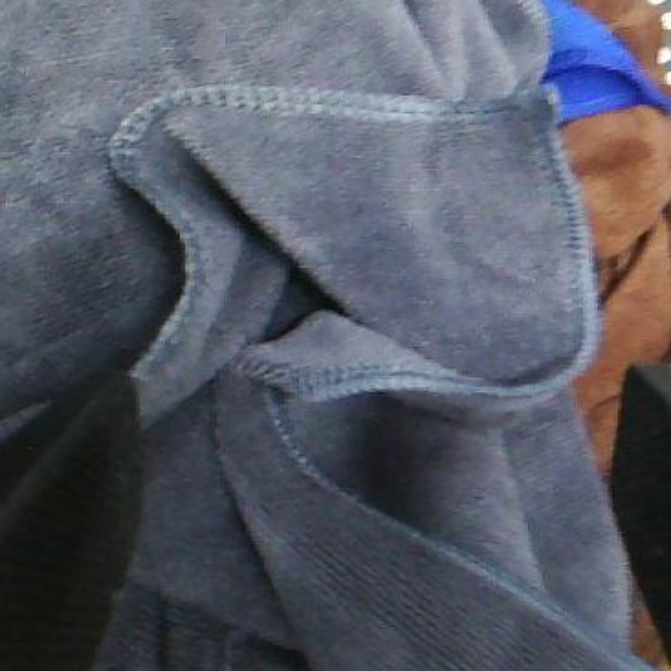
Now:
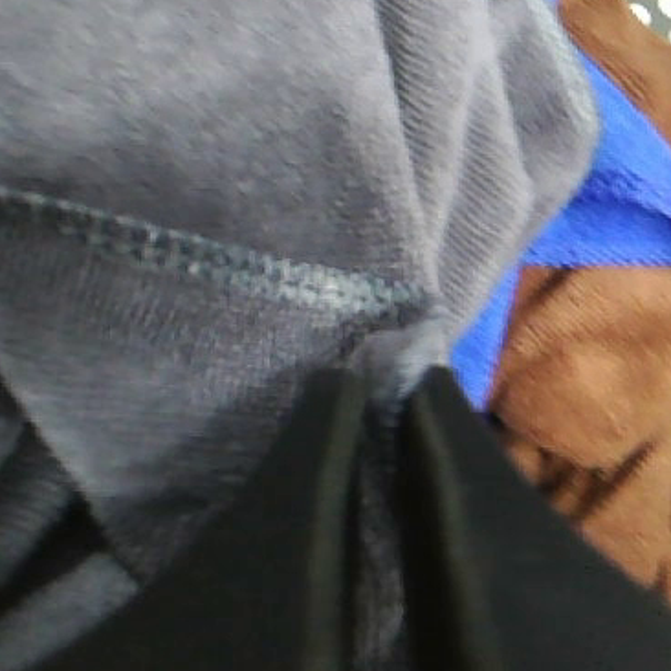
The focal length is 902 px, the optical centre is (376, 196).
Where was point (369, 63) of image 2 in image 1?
[390, 0]
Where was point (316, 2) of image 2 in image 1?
out of view
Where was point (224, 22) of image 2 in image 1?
out of view
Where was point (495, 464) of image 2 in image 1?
on the gripper
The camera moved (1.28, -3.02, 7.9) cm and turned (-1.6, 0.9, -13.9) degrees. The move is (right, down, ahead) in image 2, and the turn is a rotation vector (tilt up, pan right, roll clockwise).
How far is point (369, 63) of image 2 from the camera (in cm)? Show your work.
In image 1: (390, 0)
Lens distortion: small
With the camera's turn undone = (390, 0) rotated by (1.6, -0.9, 13.9) degrees = (426, -19)
Shift in y = -19 - 63 = -82 px
Pixels from centre = -19 - 196 = -215 px
Depth = (focal length × move down - pixels from centre × move ahead) / shift = (902 × (-3.02) - (-215) × 7.9) / (-82) = (-2724.04 - (-1698.5)) / (-82) = -1025.54 / (-82) = 12.5 cm
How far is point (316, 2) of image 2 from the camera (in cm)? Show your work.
In image 1: out of view, so can't triangulate
Depth by eye ≈ 12.8 cm
